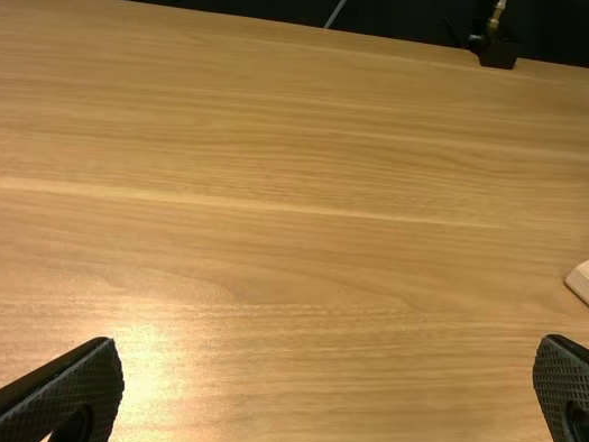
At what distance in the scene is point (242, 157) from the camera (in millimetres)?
349

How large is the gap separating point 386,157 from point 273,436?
0.805 ft

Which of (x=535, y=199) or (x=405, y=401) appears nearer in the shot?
(x=405, y=401)

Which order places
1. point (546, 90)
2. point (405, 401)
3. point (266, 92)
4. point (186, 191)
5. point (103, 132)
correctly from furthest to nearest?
point (546, 90), point (266, 92), point (103, 132), point (186, 191), point (405, 401)

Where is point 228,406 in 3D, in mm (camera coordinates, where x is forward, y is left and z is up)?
(209, 31, -87)

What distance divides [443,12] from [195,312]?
585 mm

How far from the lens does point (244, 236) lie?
0.289 meters

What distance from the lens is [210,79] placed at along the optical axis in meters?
0.435

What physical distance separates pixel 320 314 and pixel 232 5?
0.497 m

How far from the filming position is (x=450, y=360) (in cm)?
23.8

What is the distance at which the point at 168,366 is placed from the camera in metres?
0.221

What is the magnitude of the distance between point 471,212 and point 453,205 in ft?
0.048

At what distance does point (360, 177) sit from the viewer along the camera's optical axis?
34.8 cm

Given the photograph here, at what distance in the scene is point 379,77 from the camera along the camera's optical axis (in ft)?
1.582

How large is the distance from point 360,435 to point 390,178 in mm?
205

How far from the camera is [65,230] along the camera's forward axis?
0.906 ft

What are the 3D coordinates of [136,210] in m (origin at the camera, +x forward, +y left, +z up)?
(0.295, 0.104, 0.007)

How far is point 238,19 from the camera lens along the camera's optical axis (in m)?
0.556

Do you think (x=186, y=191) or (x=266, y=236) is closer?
(x=266, y=236)

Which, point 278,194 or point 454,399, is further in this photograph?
point 278,194

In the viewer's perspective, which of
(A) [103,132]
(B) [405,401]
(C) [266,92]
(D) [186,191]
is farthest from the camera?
(C) [266,92]

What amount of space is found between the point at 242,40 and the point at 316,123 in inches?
7.20

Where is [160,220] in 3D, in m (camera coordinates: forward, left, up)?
(0.291, 0.086, 0.001)
